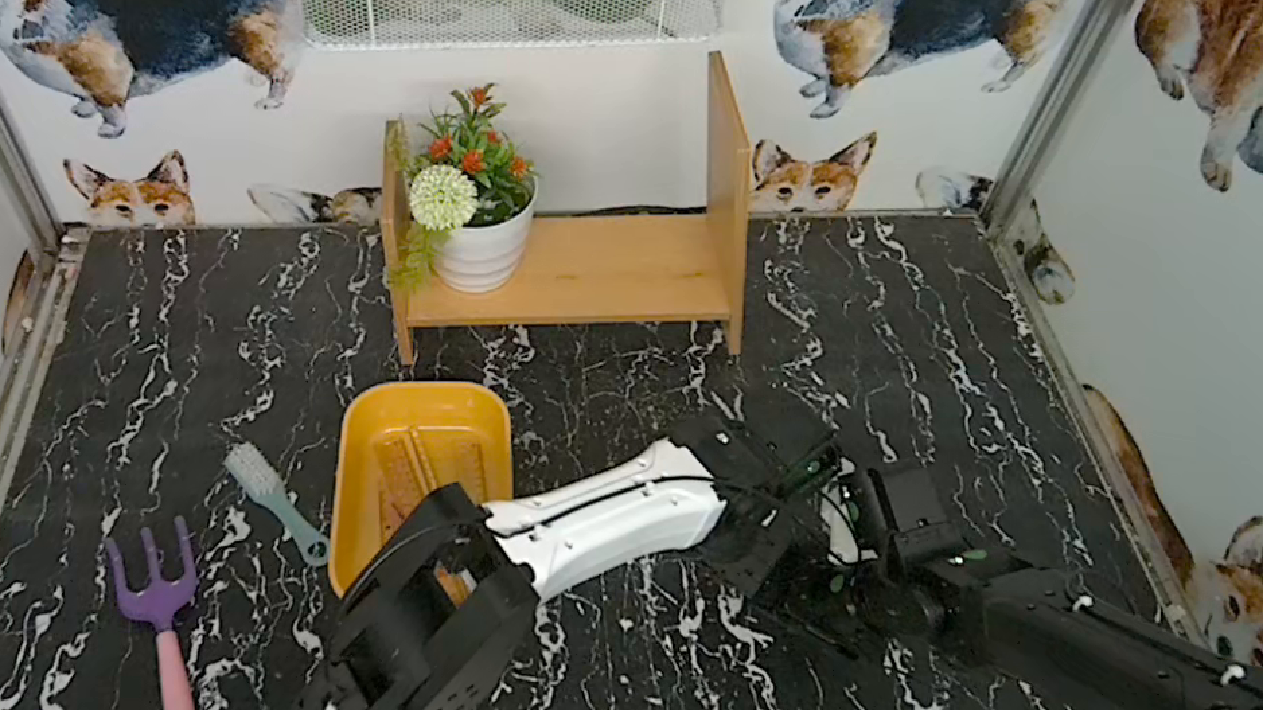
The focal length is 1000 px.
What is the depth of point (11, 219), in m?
1.20
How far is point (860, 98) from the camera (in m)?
1.15
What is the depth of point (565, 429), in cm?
105.4
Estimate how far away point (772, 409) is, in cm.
106.7
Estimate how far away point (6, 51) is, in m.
1.08
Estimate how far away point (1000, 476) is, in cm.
101.0
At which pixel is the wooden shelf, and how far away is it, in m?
(447, 268), 1.032 m
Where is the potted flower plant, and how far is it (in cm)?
(471, 186), 96.0 cm
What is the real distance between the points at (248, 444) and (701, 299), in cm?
49.9
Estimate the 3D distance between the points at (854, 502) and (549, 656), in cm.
30.9
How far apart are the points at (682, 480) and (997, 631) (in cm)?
21.3
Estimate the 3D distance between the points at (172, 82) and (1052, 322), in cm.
106.0
